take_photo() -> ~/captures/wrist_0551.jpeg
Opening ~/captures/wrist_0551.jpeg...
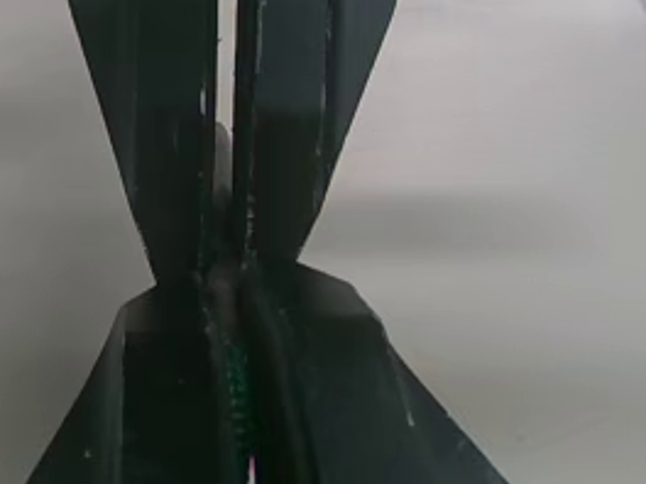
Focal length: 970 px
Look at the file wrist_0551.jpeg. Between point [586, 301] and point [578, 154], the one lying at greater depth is point [578, 154].
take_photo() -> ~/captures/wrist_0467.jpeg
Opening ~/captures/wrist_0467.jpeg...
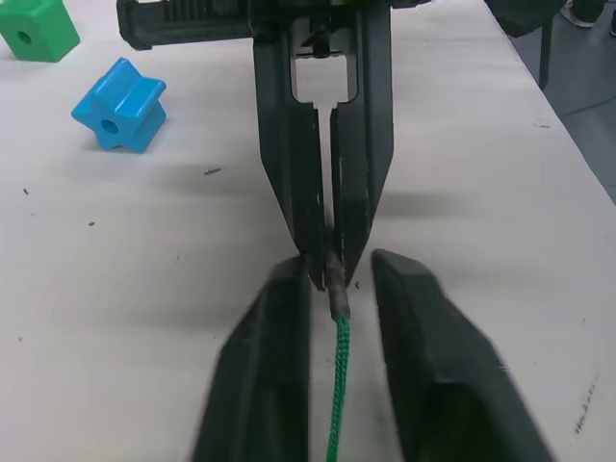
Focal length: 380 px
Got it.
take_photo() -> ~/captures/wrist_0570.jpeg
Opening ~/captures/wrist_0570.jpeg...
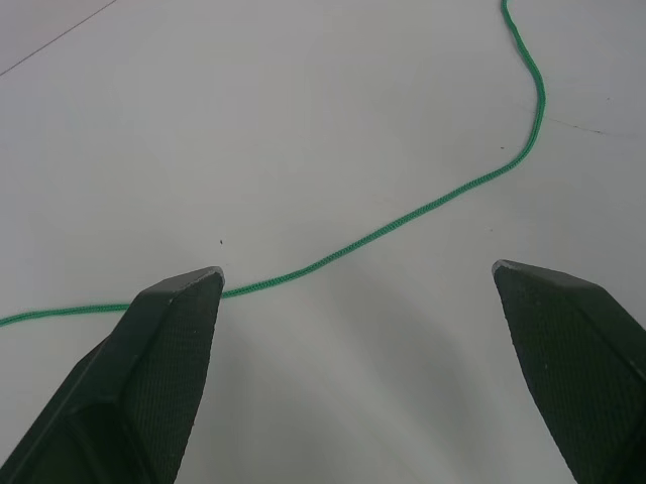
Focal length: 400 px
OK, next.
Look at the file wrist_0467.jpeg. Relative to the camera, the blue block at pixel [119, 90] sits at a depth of 15.8 cm.
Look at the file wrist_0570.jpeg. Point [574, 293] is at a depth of 7.2 cm.
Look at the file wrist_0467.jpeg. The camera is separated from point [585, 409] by 9.9 cm.
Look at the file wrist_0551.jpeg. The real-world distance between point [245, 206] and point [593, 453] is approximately 6.2 cm.
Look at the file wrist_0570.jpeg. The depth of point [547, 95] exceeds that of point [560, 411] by 12.5 cm.
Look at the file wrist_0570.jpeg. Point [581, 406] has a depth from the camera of 6.8 cm.
